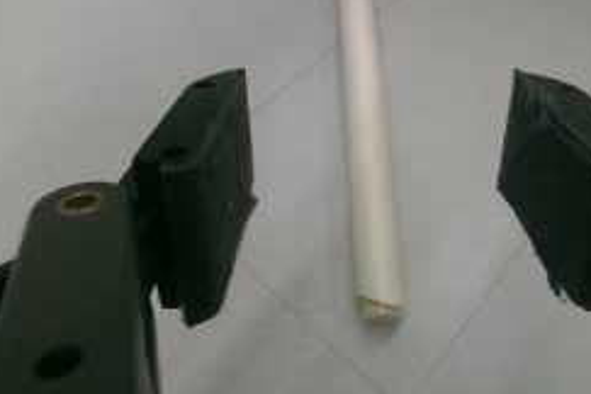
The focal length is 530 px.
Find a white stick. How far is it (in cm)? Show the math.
Location: (366, 127)
Endpoints: (347, 131), (386, 127)
Apparent size = sqrt((386 - 347)^2 + (131 - 127)^2) = 39 px
Actual size: about 1.2 cm
Depth = focal length * actual size / apparent size = 530 * 1.2 / 39 = 16.3 cm
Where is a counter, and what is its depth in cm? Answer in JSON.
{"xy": [10, 15], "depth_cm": 18.4}
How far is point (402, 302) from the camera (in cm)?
13.9
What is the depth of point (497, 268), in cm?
15.2
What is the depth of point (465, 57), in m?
0.190
